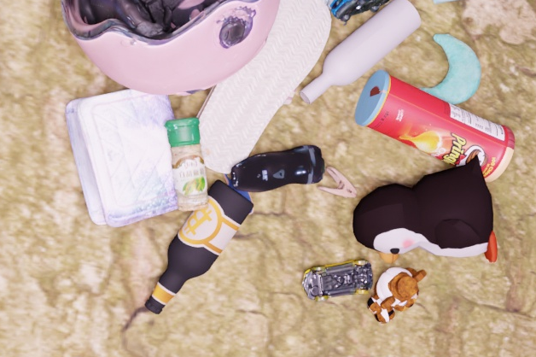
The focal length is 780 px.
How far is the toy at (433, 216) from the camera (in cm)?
106.0
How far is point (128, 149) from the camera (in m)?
0.919
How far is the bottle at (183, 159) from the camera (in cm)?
94.4
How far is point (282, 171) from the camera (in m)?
0.984
